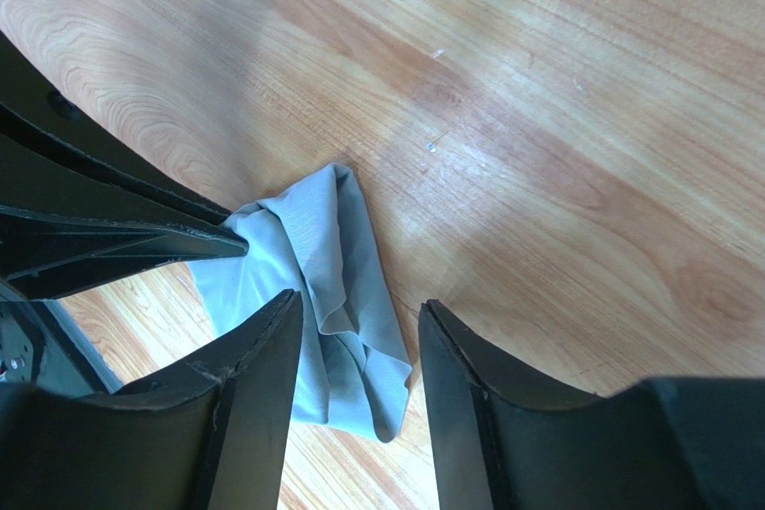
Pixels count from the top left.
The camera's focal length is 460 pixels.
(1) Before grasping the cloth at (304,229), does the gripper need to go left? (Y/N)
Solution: Y
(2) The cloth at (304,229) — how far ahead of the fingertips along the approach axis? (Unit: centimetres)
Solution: ~2.0 centimetres
